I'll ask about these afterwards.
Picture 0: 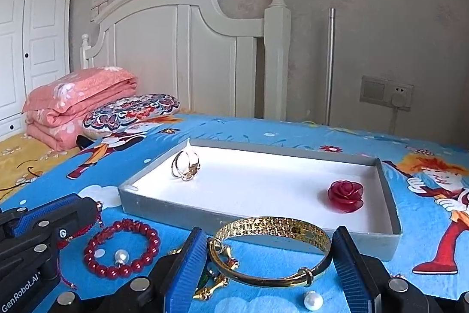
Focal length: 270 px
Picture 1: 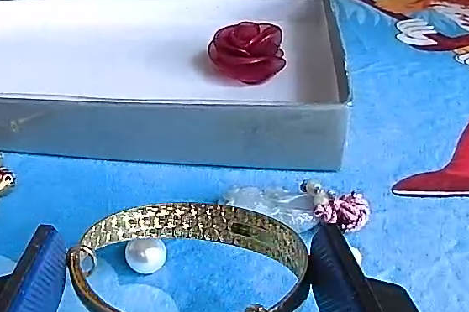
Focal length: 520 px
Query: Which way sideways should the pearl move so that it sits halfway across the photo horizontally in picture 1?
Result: right
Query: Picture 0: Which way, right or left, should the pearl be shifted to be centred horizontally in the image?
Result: left
